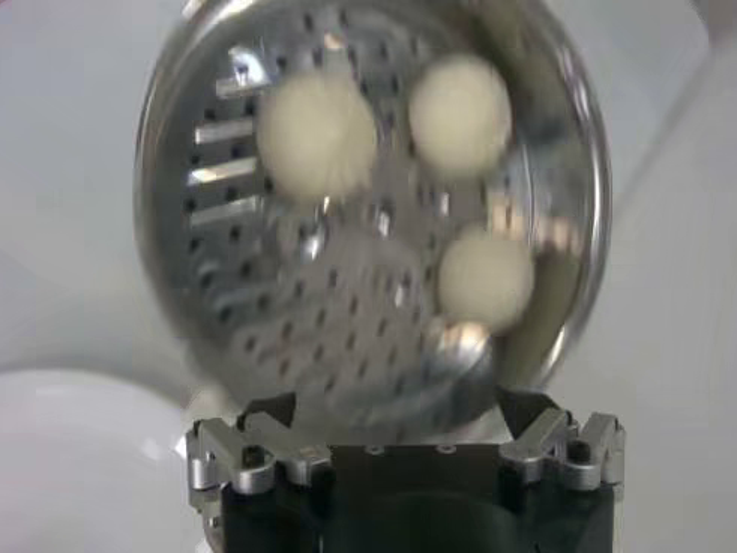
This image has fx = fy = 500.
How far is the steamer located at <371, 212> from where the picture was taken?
Maybe 13.5 inches.
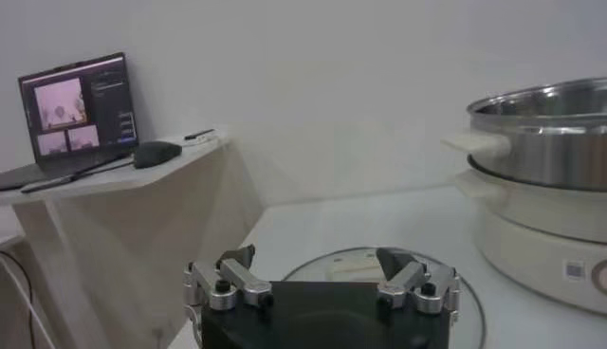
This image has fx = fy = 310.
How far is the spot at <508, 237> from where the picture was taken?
Maybe 15.2 inches.
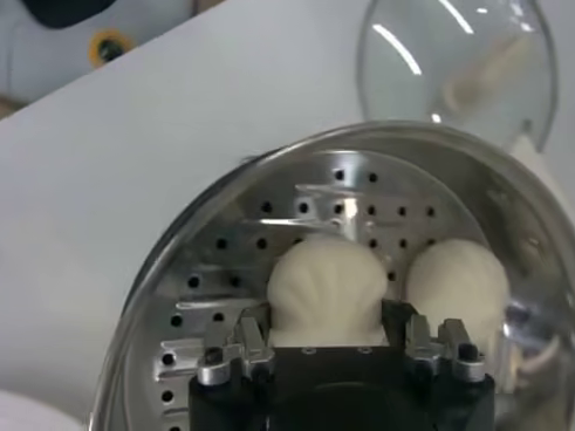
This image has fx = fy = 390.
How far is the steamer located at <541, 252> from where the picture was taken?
Maybe 9.7 inches.
